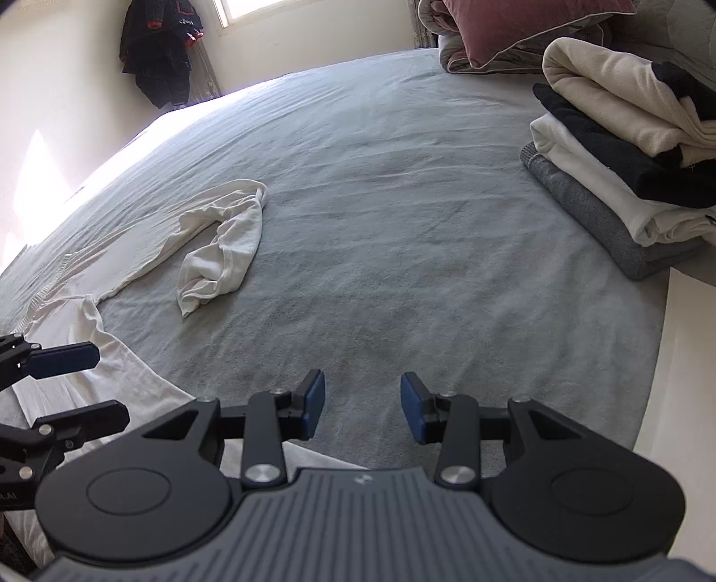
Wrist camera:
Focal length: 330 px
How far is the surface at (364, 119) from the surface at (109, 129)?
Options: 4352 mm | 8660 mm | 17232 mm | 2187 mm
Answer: 2187 mm
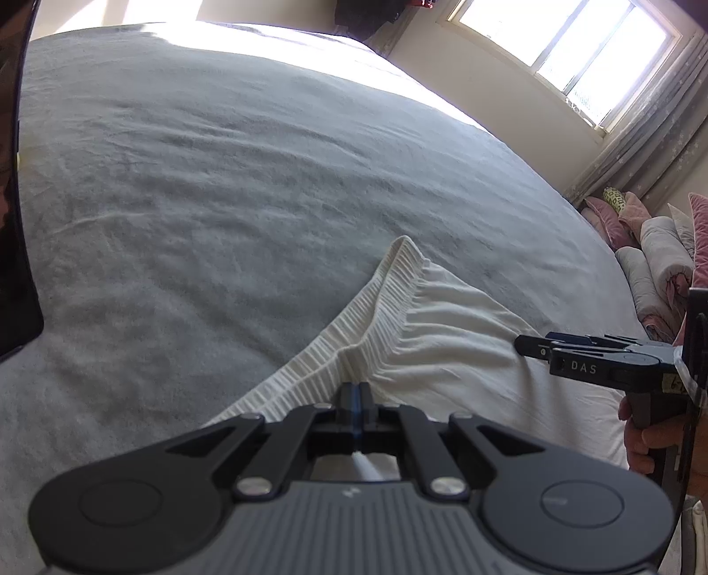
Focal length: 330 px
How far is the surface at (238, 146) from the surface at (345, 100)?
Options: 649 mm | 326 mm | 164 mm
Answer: 326 mm
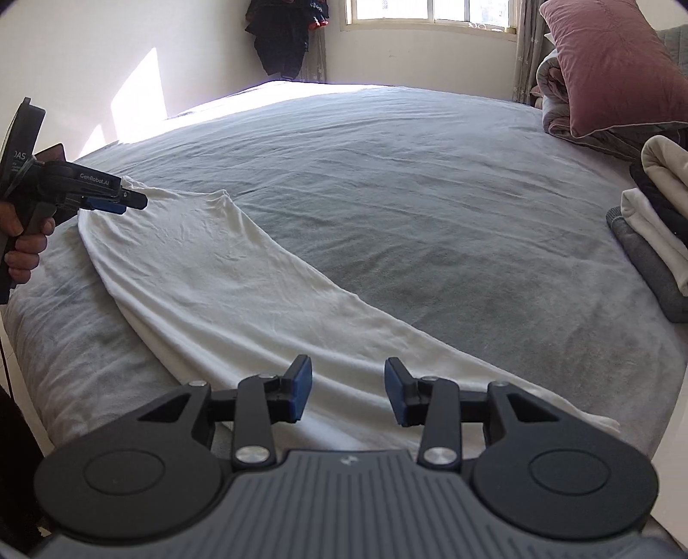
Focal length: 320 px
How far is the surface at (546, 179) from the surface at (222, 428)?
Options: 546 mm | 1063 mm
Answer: 546 mm
